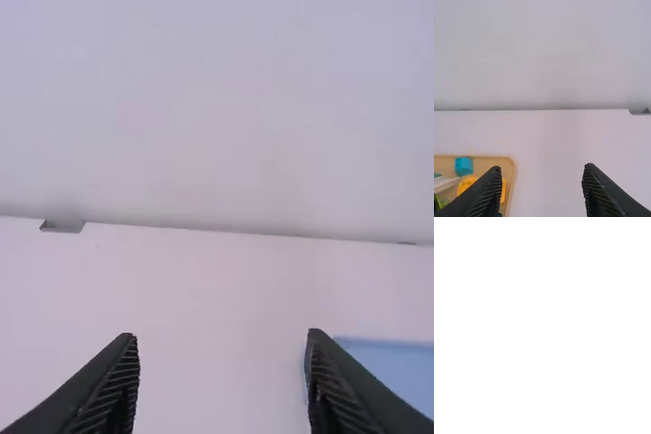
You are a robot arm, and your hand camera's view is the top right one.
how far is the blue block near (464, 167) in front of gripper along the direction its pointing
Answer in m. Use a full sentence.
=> The blue block near (464, 167) lies ahead of the gripper tips, along the gripper axis, by 0.223 meters.
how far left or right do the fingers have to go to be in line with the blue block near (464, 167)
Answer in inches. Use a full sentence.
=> For the fingers to line up with the blue block near (464, 167), the hand should shift 6.8 inches to the left.
